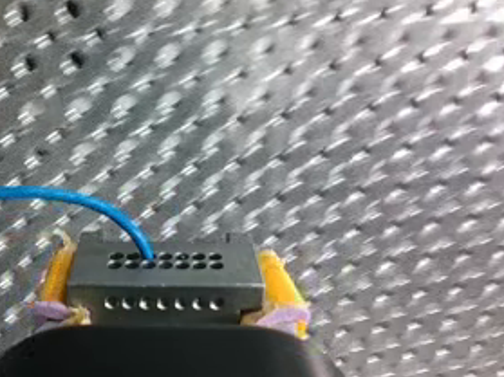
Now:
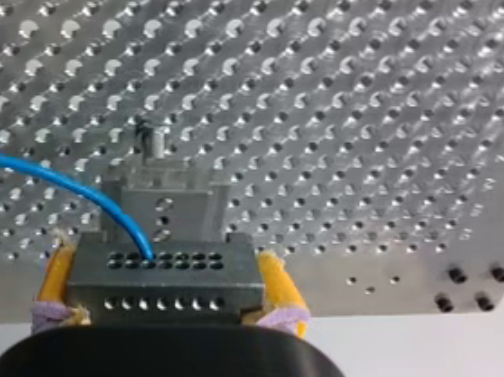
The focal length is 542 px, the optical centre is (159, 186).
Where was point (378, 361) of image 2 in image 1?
out of view
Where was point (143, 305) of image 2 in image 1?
moved
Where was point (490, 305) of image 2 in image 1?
out of view
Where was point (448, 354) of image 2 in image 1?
out of view
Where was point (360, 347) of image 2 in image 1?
out of view
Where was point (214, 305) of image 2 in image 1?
moved
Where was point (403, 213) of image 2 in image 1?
out of view
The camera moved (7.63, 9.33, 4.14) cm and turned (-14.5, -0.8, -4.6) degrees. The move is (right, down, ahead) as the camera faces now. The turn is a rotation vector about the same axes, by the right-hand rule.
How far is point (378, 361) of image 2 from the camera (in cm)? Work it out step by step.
In image 1: out of view, so can't triangulate
Depth by eye ≈ 45.4 cm
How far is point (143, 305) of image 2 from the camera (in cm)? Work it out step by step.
In image 1: it moved, so can't triangulate
Depth by eye ≈ 11.5 cm
